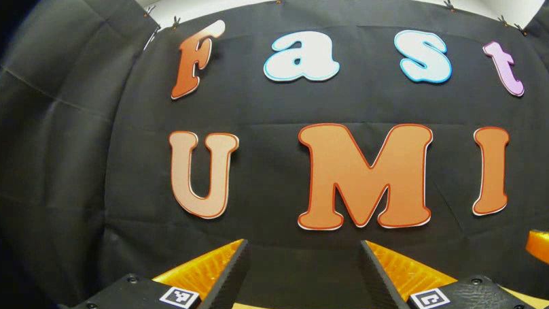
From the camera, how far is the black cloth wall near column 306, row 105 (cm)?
59.7 cm
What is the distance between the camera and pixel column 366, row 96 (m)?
0.555 m
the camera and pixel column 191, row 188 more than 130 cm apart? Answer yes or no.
no
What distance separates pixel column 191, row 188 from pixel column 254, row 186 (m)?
0.218 m
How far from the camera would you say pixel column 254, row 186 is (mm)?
599 mm
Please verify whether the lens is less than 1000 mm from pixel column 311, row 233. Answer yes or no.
yes
